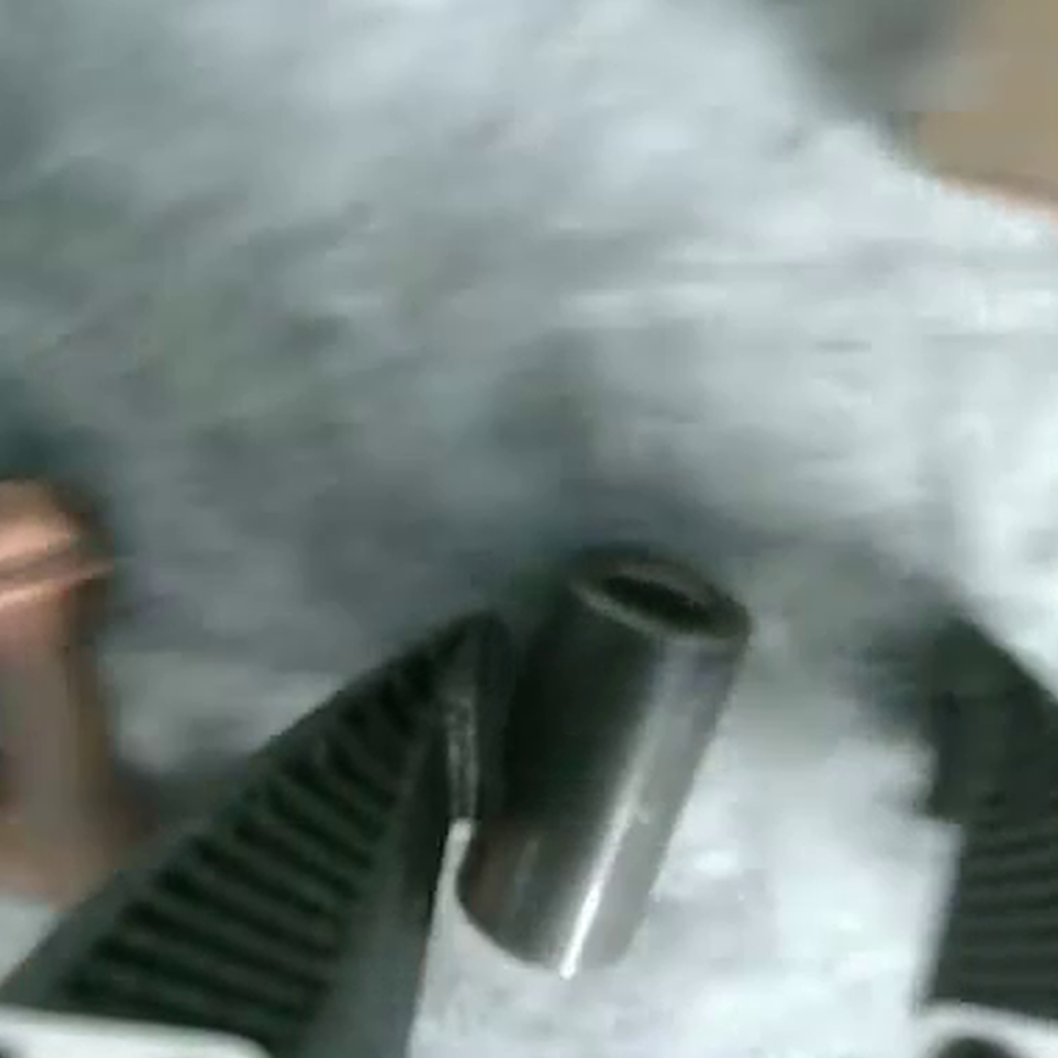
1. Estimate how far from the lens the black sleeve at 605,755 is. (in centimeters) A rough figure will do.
About 11 cm
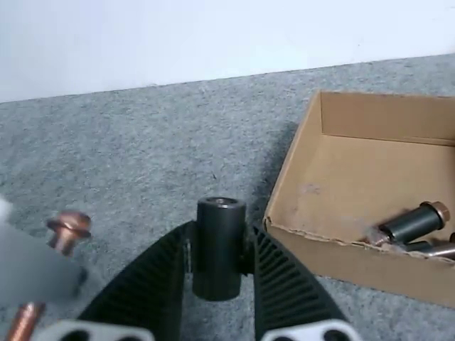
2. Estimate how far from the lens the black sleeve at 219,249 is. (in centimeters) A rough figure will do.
About 12 cm
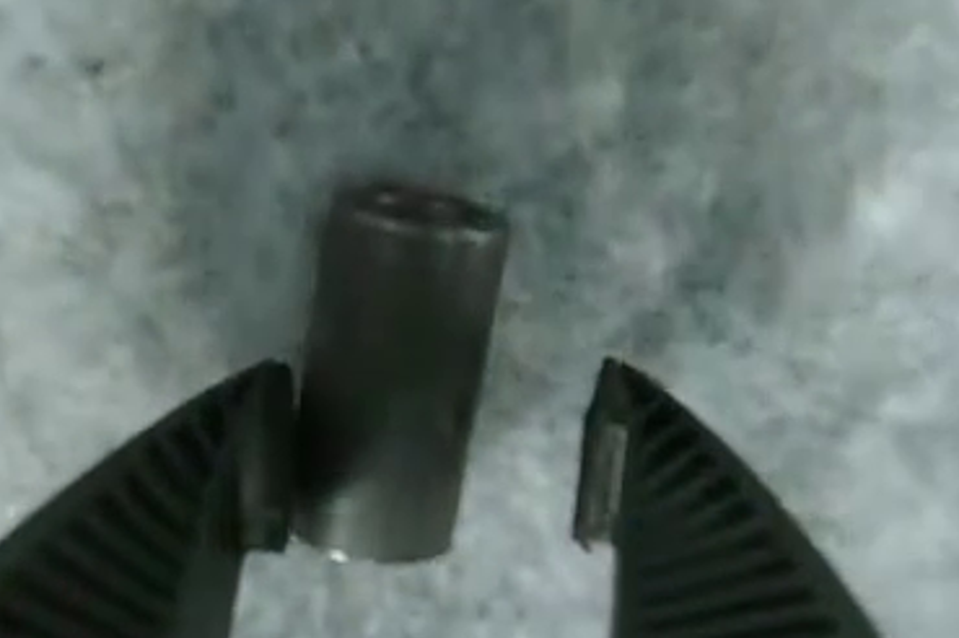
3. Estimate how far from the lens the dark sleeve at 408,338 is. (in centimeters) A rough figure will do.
About 11 cm
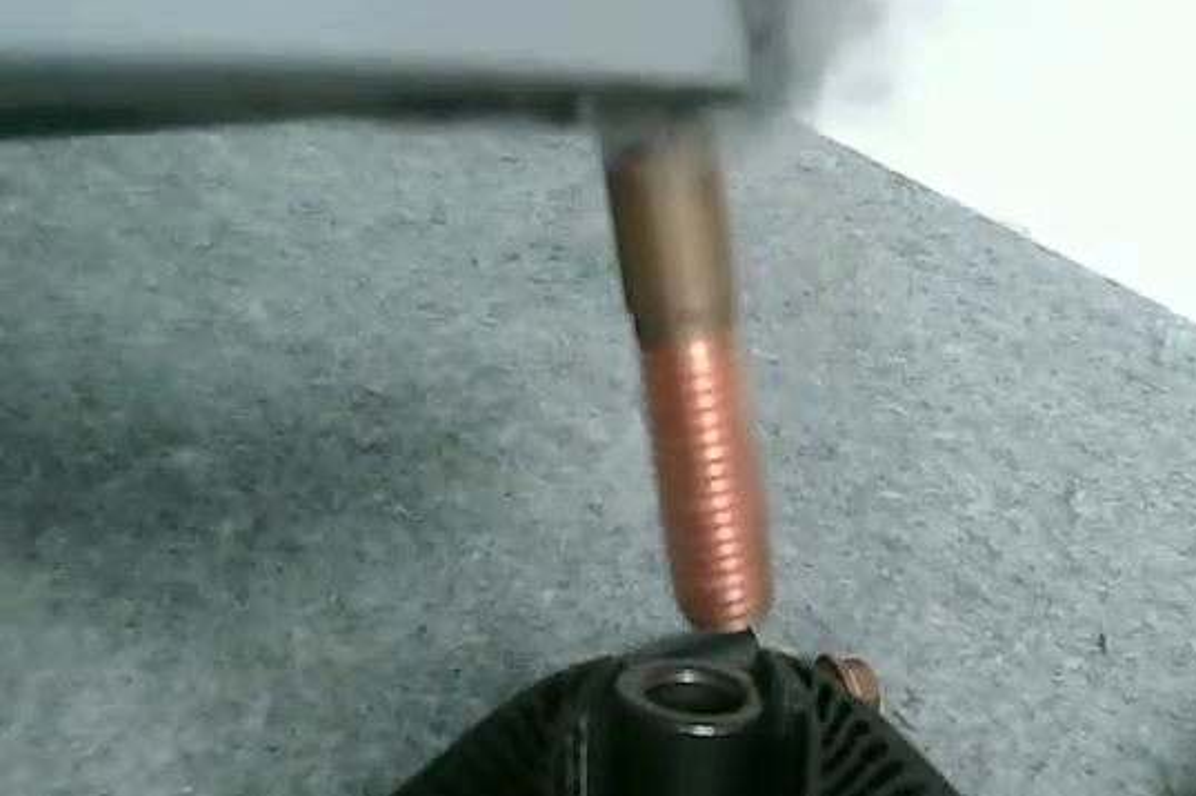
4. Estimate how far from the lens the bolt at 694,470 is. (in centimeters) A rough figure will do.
About 9 cm
